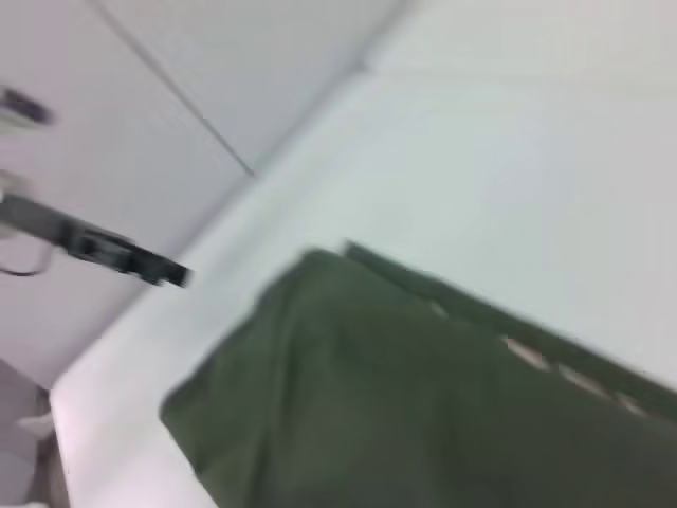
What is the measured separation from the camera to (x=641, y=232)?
42.7 cm

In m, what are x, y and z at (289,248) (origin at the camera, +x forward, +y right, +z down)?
(0.701, -0.061, -0.008)

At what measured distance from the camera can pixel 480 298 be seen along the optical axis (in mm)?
470

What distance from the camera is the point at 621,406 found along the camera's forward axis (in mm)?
352

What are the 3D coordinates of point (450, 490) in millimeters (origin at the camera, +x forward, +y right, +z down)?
(373, 61, 136)

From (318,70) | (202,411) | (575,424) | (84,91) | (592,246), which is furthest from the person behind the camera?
(318,70)

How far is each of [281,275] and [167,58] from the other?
0.331 meters

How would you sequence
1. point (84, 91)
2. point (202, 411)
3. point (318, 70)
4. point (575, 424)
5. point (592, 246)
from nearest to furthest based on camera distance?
1. point (575, 424)
2. point (592, 246)
3. point (202, 411)
4. point (84, 91)
5. point (318, 70)

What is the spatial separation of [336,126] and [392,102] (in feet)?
0.291

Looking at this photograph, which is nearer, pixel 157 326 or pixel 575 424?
pixel 575 424

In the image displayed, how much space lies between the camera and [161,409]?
1.988 ft

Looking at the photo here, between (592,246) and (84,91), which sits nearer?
(592,246)

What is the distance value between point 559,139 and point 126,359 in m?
0.523

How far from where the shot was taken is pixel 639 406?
346mm

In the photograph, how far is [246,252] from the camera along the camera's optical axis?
2.470 feet

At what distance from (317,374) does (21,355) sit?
0.496m

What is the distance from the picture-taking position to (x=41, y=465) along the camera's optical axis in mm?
2149

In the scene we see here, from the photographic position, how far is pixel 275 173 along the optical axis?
85.8 centimetres

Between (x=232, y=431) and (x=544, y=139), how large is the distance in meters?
0.360

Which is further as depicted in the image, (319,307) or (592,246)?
(319,307)

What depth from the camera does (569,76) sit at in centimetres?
59.7

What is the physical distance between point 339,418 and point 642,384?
201 mm

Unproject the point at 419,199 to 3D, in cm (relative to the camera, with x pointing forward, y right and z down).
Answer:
(61.3, 7.2, -5.4)
